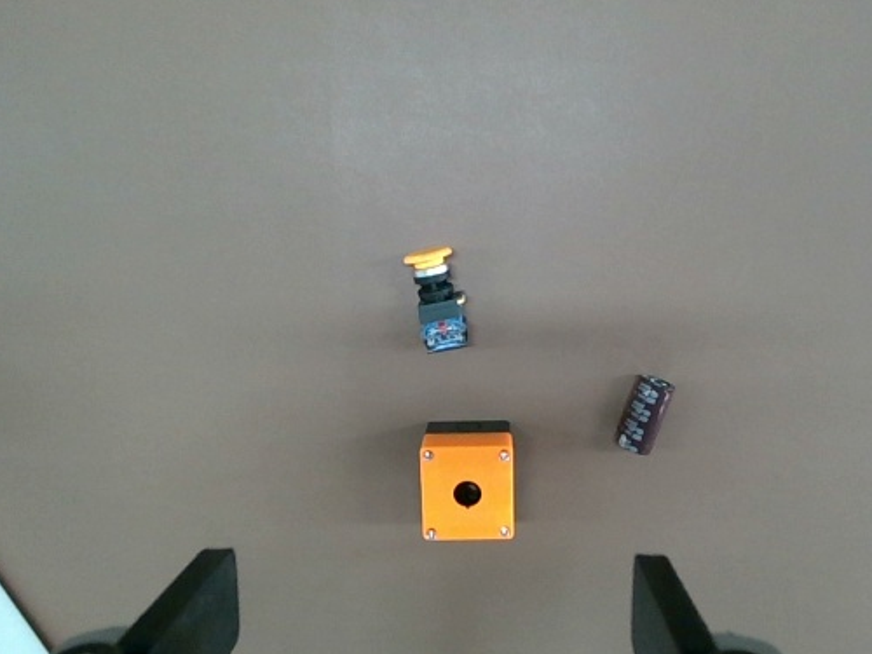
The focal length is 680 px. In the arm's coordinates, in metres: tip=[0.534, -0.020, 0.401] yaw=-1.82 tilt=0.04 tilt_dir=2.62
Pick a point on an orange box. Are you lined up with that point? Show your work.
Orange box: at (468, 457)
Going straight down, the gripper lands at: (473, 322)
Error right in the picture ~ -0.004 m
Error up in the picture ~ -0.096 m
Picture right, in the arm's axes = (cos(yaw), sin(yaw)) = (cos(-1.82), sin(-1.82)) = (-0.247, -0.969)
Picture up, in the arm's axes = (-sin(yaw), cos(yaw)) = (0.969, -0.247)
Move = error right * picture right + error up * picture up = -0.004 * (-0.247, -0.969) + (-0.096) * (0.969, -0.247) = (-0.092, 0.028) m
Target = tip + move = (0.534, -0.020) + (-0.092, 0.028) = (0.442, 0.008) m
Distance to move = sqrt((-0.092)**2 + 0.028**2) = 0.096 m
Lined up (within 0.02 m)? 0.096 >= 0.02, so no
